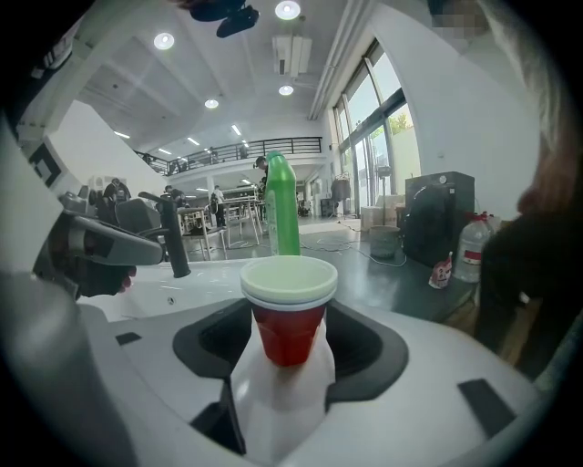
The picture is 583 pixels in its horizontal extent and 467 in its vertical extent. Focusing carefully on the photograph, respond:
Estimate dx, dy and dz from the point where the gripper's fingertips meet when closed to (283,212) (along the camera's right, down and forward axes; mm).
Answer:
(-4, -81, 93)

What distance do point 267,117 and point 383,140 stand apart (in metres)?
4.93

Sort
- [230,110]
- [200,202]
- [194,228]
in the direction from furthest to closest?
[200,202] > [230,110] > [194,228]

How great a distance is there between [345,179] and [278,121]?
394.1 cm

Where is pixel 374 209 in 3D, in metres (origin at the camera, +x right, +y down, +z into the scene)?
(1.373, -0.377, 2.052)

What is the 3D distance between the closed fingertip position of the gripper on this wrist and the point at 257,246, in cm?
209.4

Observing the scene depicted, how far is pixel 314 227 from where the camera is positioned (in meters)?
3.25

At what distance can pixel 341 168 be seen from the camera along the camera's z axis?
175.47 inches

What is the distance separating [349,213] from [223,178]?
5499 millimetres

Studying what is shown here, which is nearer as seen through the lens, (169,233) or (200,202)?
(169,233)

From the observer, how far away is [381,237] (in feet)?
4.38

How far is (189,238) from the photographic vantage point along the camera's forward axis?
4.205 ft

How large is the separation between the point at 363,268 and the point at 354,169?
3507 millimetres

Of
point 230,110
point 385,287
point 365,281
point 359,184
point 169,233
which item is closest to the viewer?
point 169,233

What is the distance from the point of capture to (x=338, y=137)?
13.863 feet

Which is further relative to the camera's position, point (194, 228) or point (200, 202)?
point (200, 202)

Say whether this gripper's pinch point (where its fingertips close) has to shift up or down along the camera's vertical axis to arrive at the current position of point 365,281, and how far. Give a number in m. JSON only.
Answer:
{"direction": "down", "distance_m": 0.347}

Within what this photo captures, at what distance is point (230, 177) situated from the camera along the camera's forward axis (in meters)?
5.68

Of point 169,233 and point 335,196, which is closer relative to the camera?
point 169,233

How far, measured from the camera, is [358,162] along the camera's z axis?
137.56 inches

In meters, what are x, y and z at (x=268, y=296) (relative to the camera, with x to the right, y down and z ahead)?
(-0.011, 0.032, 0.064)

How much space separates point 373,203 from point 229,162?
5479 millimetres

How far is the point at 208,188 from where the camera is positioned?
5417 mm

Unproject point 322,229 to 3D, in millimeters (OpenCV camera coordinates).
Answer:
(662, -62, 2931)

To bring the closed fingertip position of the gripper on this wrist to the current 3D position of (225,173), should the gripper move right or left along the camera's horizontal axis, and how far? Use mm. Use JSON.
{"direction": "left", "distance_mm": 2778}

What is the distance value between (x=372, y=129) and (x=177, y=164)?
26.286ft

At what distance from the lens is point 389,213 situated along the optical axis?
195.4 centimetres
